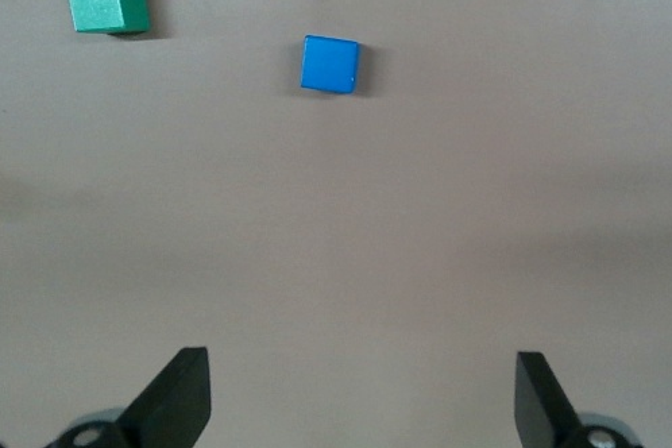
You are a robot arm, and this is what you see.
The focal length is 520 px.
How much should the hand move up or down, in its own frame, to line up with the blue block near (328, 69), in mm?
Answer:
119 millimeters up
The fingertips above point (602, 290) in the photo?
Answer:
no
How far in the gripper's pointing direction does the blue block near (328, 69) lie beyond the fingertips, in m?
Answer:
0.354 meters
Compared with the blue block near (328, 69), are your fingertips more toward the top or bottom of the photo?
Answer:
bottom
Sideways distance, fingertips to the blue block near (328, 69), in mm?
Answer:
57 millimeters left
